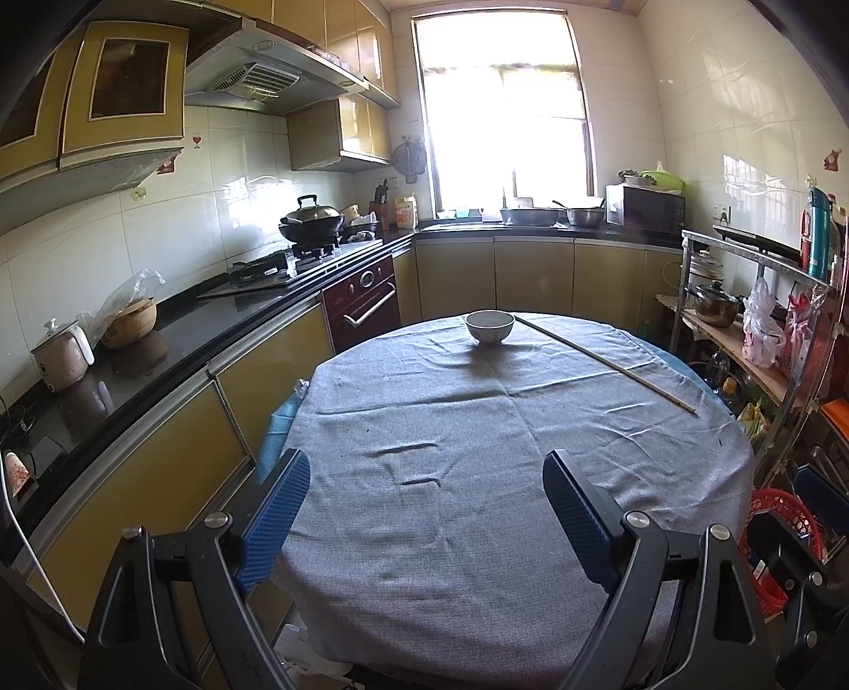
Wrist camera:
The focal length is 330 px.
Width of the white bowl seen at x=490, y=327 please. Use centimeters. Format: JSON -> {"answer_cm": 10.2}
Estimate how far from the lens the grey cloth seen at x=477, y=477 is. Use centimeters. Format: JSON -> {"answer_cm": 40.4}
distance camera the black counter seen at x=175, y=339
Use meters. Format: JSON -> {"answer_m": 0.551}
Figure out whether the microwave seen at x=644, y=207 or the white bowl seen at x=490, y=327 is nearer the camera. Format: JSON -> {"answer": "white bowl"}
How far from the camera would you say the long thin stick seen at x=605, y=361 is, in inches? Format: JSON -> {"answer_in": 24.4}
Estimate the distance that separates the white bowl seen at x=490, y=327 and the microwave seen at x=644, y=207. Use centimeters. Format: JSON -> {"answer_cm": 153.8}
